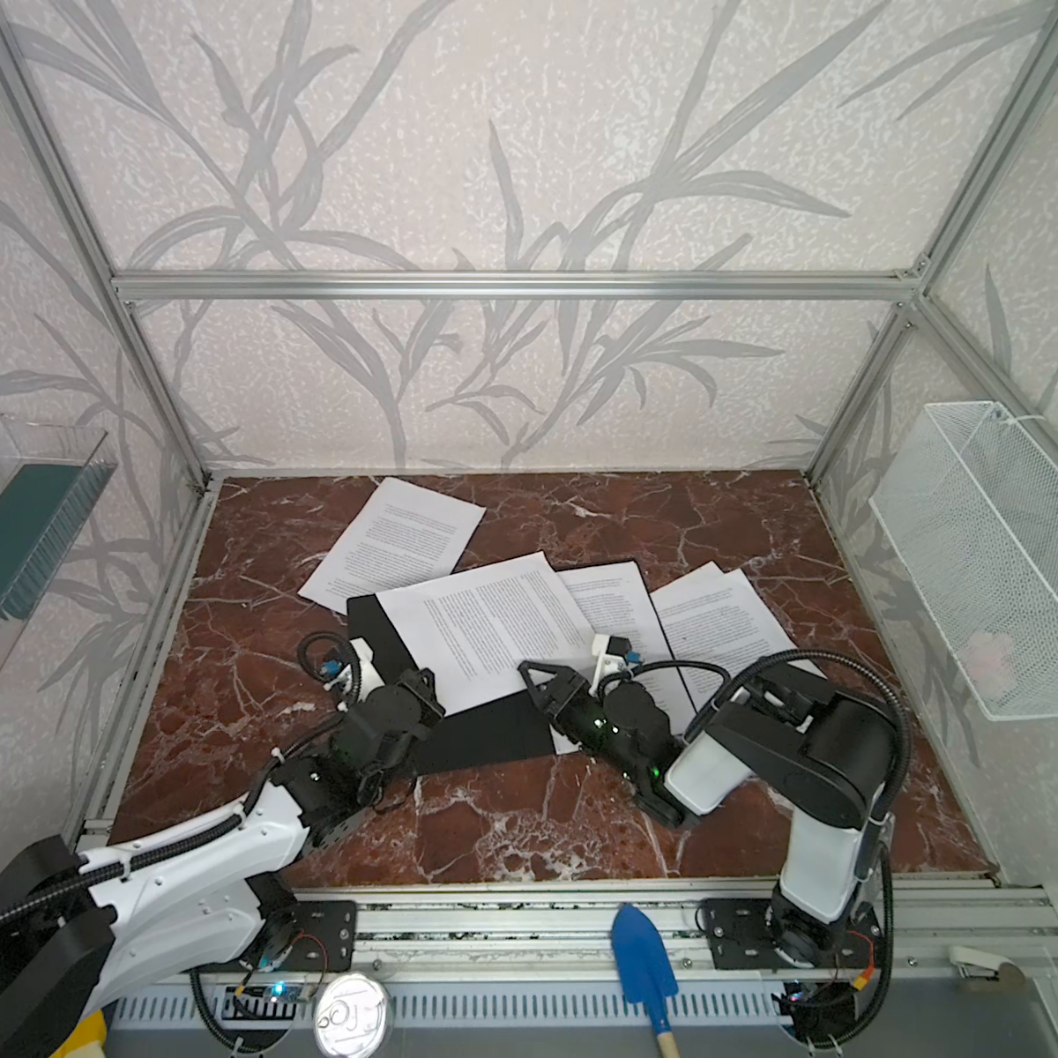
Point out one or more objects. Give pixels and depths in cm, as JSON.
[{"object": "small white beige clip", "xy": [966, 963], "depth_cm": 72.2}]
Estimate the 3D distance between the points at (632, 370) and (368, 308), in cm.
45.4
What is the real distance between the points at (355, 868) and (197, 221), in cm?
89.4
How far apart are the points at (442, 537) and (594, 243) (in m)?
0.528
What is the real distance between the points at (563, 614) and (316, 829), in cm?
50.8
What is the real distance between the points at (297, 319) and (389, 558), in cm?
41.4
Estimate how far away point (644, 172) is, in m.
0.868
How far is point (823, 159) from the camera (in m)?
0.859
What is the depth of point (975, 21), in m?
0.744
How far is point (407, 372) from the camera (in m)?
1.111
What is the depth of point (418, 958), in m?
0.746
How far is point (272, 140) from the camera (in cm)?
83.3
